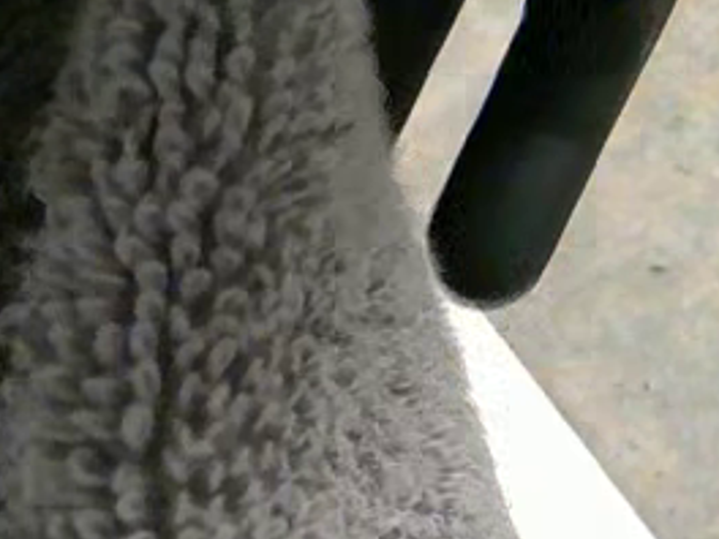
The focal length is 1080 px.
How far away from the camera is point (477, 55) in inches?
32.32

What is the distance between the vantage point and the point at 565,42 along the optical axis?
0.410 ft

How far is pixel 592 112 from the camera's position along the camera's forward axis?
12.7 cm

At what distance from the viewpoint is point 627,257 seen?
2.346 ft

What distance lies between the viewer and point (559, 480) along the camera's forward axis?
0.539m

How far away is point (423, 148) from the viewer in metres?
0.820

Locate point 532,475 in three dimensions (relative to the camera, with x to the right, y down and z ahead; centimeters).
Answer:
(7.5, 9.2, 50.0)

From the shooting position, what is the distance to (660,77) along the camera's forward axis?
2.433ft

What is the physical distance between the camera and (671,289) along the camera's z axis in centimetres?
69.5

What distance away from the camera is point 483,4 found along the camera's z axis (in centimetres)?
83.2
